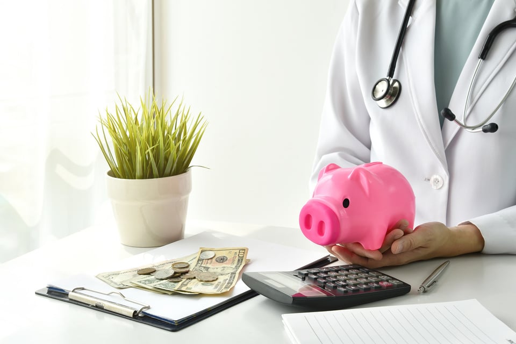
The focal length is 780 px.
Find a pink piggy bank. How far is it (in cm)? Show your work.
Pixel: (357, 205)
Edge pixels: (299, 220), (412, 191)
Apparent size = √((412 − 299)² + (220 − 191)²) = 117 px
Real size ≈ 14.2 cm
Distance = focal length × real size / apparent size = 780 × 14.2 / 117 = 94.7 cm
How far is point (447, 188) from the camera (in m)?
1.212
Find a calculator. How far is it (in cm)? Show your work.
Pixel: (325, 285)
Edge pixels: (242, 279), (409, 287)
Apparent size = √((409 − 242)² + (287 − 279)²) = 167 px
Real size ≈ 19.2 cm
Distance = focal length × real size / apparent size = 780 × 19.2 / 167 = 89.7 cm
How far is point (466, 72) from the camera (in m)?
1.209
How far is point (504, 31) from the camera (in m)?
1.194
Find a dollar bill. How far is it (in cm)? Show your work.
Pixel: (133, 274)
Edge pixels: (99, 279), (196, 256)
Apparent size = √((196 − 99)² + (279 − 256)²) = 100 px
Real size ≈ 12.1 cm
Distance = focal length × real size / apparent size = 780 × 12.1 / 100 = 94.4 cm
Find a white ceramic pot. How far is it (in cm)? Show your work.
Pixel: (149, 208)
Edge pixels: (114, 211), (187, 205)
Apparent size = √((187 − 114)² + (211 − 205)²) = 73 px
Real size ≈ 10.2 cm
Distance = focal length × real size / apparent size = 780 × 10.2 / 73 = 109.0 cm
